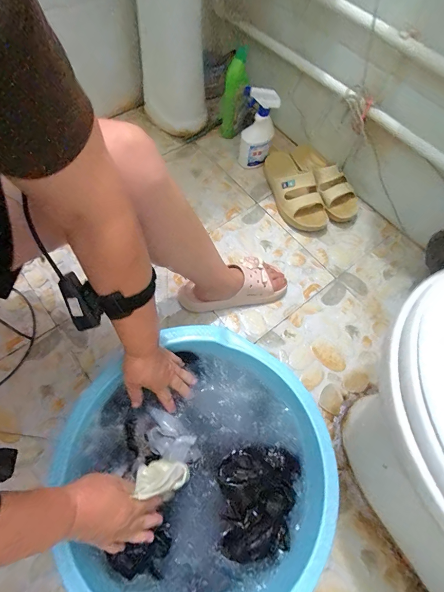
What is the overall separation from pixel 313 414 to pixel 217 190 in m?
0.652

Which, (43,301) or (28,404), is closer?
(28,404)

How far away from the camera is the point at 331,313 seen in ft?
2.497

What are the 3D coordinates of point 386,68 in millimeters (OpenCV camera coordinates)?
(352, -488, 678)

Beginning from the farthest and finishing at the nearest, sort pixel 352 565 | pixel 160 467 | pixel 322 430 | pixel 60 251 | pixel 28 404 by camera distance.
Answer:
pixel 60 251
pixel 28 404
pixel 352 565
pixel 322 430
pixel 160 467

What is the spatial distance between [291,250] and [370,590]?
0.691m

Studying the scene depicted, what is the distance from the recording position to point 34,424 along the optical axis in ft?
1.983

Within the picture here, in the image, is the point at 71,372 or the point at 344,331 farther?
the point at 344,331

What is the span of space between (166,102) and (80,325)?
0.832 meters

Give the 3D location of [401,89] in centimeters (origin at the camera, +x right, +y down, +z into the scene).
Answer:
(38.2, -44.0, 67.3)

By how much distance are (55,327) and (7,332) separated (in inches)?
4.11

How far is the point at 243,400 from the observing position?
0.538m

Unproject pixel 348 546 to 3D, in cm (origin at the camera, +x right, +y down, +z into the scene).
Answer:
(22.5, 44.6, 56.4)

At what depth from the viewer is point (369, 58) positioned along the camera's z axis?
0.693 metres

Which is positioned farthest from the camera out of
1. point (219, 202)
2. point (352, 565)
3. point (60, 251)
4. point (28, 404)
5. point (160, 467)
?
point (219, 202)

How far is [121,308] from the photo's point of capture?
0.365 metres

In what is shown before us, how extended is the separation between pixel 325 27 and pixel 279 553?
40.88 inches

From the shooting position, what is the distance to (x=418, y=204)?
0.785 m

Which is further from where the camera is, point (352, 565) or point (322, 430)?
point (352, 565)

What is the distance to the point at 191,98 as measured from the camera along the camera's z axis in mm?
936

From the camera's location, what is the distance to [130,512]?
1.231 feet

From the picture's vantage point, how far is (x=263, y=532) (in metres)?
0.469

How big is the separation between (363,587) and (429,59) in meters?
0.960
